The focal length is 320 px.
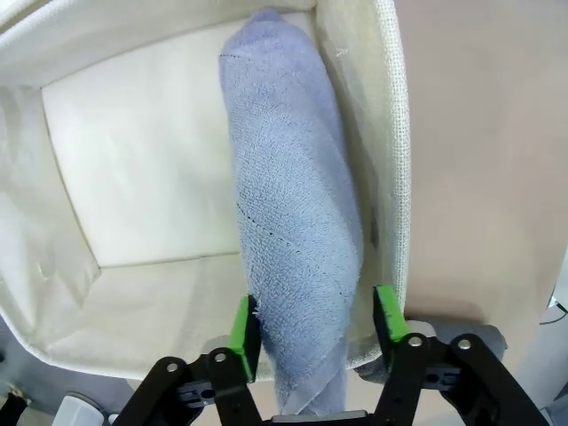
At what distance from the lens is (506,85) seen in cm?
22.9

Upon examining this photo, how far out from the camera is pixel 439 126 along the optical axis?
0.249 meters

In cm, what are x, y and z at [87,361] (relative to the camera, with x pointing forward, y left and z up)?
(19.1, 14.4, -10.8)

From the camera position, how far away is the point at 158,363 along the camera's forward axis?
9.7cm

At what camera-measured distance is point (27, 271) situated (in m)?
0.202

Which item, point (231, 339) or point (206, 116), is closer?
point (231, 339)

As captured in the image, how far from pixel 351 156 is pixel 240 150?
78 mm

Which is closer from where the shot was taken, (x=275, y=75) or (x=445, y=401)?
(x=275, y=75)

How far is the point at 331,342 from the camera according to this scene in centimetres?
12.8

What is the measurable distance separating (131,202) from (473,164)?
32.1cm

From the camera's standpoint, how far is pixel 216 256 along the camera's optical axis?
29.7 cm

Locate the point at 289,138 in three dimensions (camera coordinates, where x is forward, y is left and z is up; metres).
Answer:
(0.161, -0.004, 0.040)

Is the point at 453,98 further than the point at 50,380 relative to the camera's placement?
No

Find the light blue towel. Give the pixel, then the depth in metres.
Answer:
[288, 195], 0.150 metres

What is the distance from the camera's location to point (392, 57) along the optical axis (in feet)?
0.339

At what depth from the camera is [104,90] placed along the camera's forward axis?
0.754 feet

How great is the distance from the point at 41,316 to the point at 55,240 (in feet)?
0.231

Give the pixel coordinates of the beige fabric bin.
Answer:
[390,160]

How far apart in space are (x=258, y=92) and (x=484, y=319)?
0.392 m
